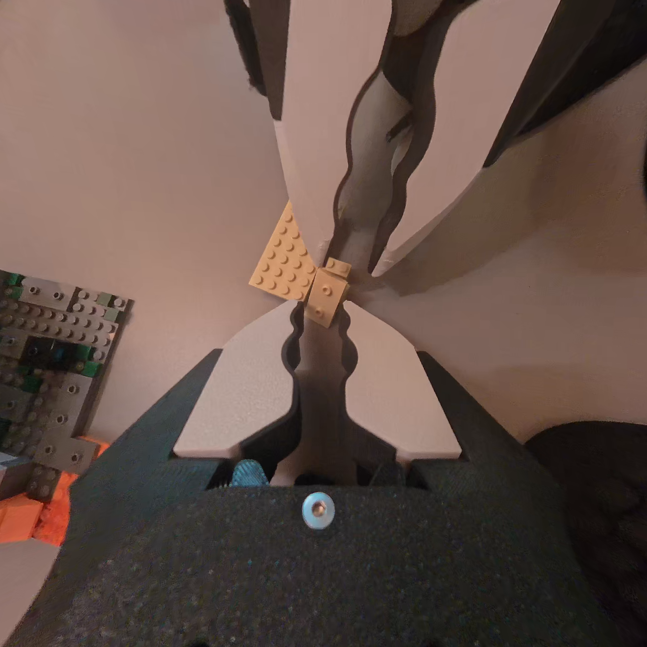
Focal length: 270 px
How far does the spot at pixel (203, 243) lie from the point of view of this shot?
~17.2 cm
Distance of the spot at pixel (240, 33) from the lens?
~8.4 cm
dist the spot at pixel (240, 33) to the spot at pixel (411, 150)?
~6.5 cm
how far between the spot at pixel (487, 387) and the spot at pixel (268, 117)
~22.0 cm
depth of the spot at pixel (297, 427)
~7.4 cm
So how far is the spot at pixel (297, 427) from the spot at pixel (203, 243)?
~14.3 cm
